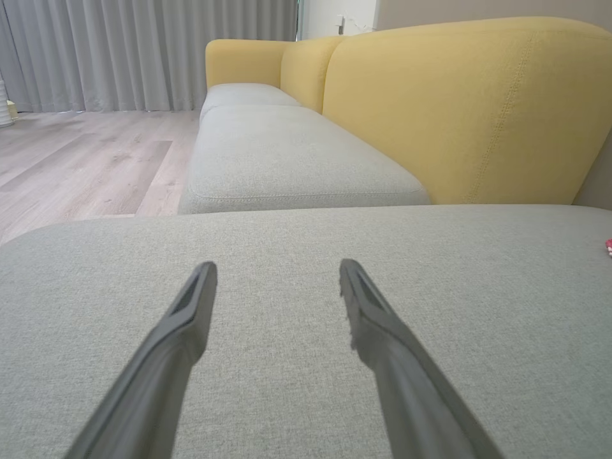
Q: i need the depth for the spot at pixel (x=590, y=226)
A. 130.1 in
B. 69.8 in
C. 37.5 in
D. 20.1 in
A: D
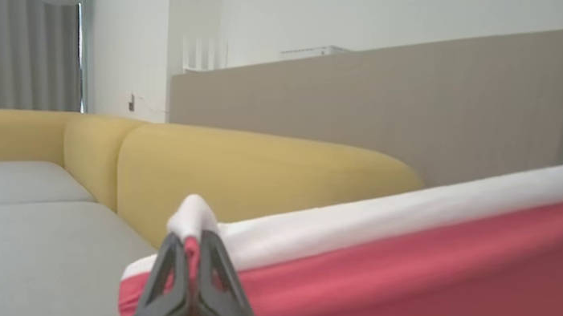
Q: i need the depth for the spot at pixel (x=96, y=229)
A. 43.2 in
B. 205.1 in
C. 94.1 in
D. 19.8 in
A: A
